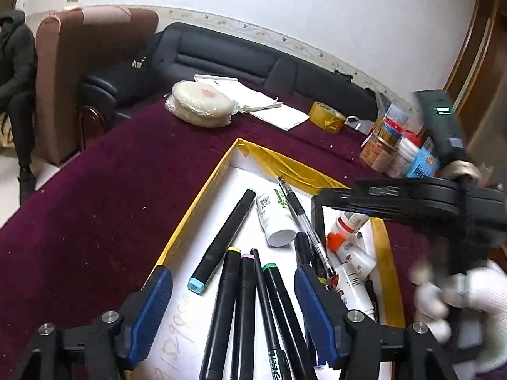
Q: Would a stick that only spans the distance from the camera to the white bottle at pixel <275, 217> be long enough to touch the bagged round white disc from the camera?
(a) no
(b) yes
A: a
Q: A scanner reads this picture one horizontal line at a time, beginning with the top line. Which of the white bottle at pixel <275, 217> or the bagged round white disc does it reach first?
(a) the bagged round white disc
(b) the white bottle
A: a
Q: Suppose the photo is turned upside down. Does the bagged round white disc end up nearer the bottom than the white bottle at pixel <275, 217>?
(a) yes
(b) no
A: a
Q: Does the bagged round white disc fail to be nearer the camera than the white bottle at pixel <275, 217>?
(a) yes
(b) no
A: a
